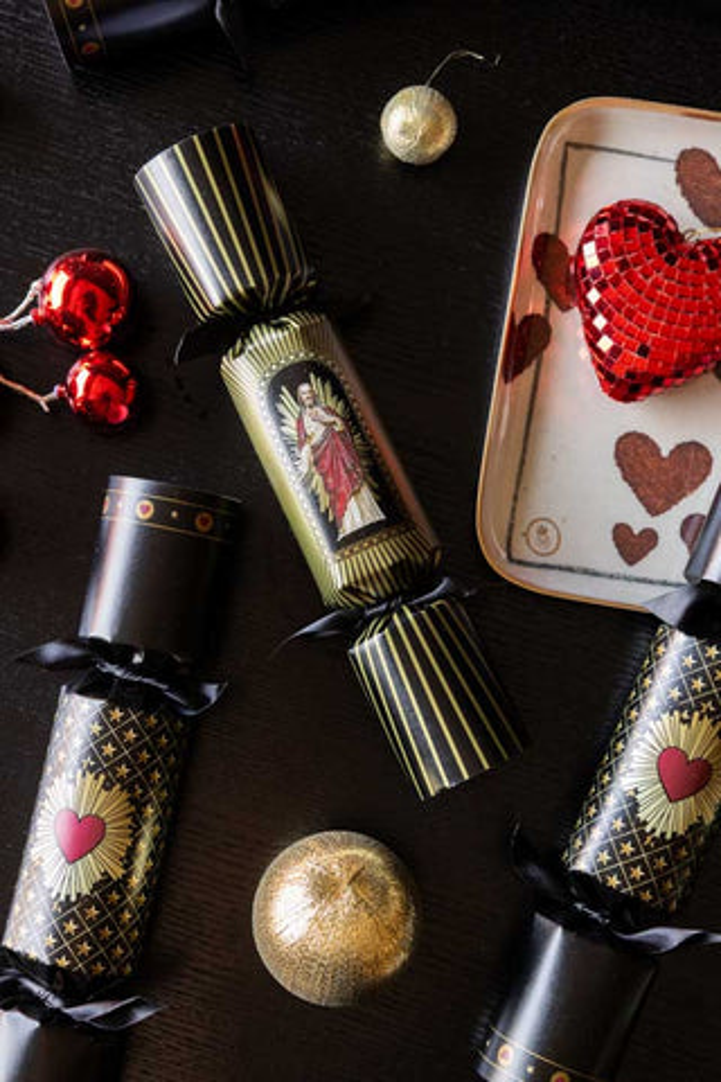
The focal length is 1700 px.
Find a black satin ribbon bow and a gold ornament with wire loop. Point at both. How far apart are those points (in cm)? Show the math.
Black satin ribbon bow: pixel (125, 675), depth ≈ 73.8 cm
Gold ornament with wire loop: pixel (424, 118), depth ≈ 75.6 cm
Offset in the image plane ≈ 27.9 cm
Depth offset = 75.6 - 73.8 = 1.8 cm
Total distance = √(offset in the image plane² + depth offset²) = √(27.9² + 1.8²) = 28.0 cm
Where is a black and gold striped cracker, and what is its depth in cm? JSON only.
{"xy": [330, 454], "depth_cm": 73.1}
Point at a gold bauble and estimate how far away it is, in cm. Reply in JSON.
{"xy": [334, 916], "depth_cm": 72.2}
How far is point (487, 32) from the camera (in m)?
0.794
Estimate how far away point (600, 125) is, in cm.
79.1
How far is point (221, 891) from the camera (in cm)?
78.9
